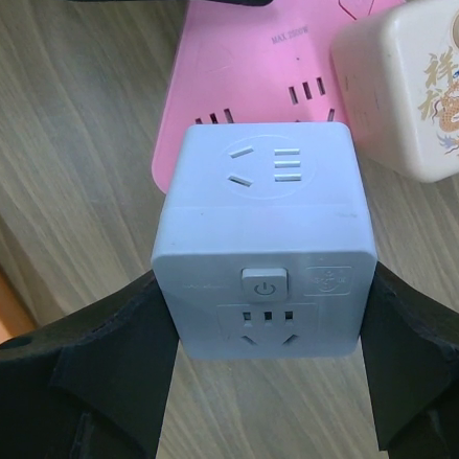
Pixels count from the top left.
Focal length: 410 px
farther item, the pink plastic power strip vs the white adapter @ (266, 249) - the pink plastic power strip
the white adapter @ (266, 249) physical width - 2.2 inches
